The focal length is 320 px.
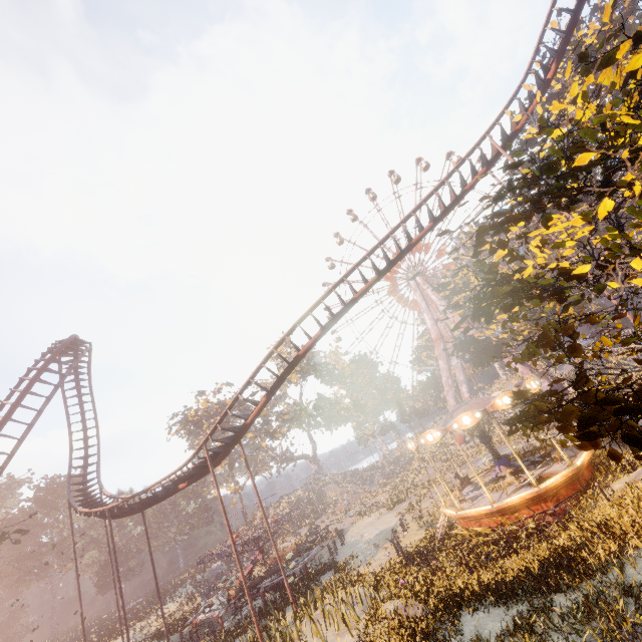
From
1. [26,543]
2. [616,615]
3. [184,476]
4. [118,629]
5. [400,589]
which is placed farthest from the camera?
[26,543]

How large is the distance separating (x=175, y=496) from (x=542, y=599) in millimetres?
83169

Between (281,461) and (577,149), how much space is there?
71.0 metres

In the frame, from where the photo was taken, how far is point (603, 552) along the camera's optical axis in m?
7.50

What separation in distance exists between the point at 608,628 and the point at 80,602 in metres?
32.0

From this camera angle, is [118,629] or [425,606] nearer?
[425,606]

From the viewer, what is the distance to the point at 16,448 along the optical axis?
19.7m

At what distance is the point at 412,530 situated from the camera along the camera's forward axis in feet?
69.6

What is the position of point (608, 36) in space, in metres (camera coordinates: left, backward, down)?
(-3.85, -4.30, -3.81)

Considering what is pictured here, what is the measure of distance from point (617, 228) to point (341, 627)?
1633 cm

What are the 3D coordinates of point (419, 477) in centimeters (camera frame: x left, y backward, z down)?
(-1152, -3744, 1831)

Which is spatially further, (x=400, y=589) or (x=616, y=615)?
(x=400, y=589)

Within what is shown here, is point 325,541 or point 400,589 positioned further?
point 325,541

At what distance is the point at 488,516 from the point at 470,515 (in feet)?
2.31

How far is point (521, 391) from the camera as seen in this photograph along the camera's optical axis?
13.1ft

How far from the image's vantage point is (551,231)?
4.41 m

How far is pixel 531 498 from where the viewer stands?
1342 cm

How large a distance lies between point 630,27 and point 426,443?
3980 cm

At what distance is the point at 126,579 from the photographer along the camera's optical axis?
54219mm

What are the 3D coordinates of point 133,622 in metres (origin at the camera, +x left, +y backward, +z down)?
(19.32, -33.16, 31.14)

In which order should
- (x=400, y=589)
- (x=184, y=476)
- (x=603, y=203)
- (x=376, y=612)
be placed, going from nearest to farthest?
(x=603, y=203) → (x=376, y=612) → (x=400, y=589) → (x=184, y=476)

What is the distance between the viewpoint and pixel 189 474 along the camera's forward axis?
20.0 m

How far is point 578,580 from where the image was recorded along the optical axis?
7.79 m
